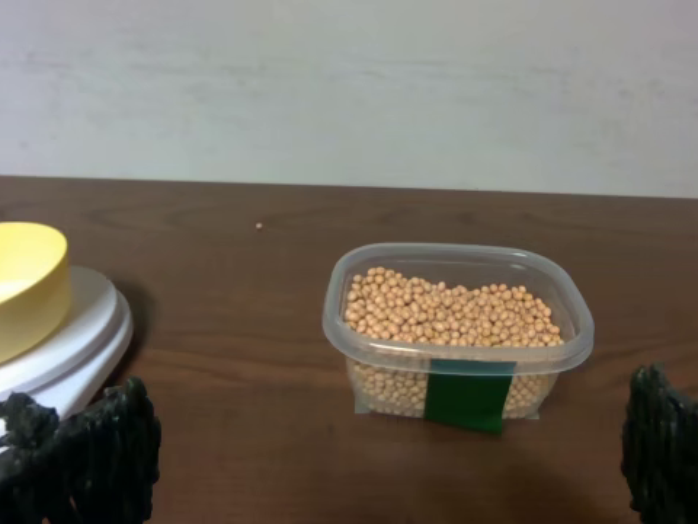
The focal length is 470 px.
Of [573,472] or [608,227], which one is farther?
[608,227]

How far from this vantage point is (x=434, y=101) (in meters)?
0.563

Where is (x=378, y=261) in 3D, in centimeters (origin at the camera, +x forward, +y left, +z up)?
(33.7, -2.2, 0.1)

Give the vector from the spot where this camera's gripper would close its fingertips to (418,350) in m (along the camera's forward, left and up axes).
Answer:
(0.156, -0.031, -0.013)

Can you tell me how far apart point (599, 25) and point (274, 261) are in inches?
17.45

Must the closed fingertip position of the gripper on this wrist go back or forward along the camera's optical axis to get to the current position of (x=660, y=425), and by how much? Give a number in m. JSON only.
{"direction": "back", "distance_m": 0.019}

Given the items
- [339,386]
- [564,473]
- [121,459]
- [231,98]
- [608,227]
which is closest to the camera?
[121,459]

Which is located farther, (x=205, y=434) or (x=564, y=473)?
(x=205, y=434)

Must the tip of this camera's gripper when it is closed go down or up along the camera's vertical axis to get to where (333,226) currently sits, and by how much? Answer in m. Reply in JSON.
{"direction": "up", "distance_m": 0.074}

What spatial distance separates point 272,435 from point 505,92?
467 millimetres

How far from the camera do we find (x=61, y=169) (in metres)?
0.636

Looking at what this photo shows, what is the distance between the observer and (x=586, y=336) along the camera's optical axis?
0.255 metres

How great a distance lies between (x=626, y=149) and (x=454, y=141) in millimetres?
220

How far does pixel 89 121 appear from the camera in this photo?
600 millimetres

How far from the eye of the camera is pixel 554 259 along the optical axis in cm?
45.6

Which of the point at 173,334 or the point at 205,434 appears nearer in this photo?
the point at 205,434

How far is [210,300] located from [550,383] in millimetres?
279

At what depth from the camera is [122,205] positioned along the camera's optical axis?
0.579m

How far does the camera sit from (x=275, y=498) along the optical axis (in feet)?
0.847

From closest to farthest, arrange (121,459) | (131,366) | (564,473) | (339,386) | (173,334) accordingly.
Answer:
(121,459)
(564,473)
(339,386)
(131,366)
(173,334)

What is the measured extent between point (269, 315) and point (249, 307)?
0.022 meters

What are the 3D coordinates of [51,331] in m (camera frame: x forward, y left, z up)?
(0.311, 0.188, -0.044)

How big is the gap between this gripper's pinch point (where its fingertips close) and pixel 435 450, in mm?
204

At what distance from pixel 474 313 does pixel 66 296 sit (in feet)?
0.888

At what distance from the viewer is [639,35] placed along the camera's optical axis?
1.665ft

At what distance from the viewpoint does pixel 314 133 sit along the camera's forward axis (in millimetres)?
591

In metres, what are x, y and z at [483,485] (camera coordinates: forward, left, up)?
(0.258, -0.075, -0.124)
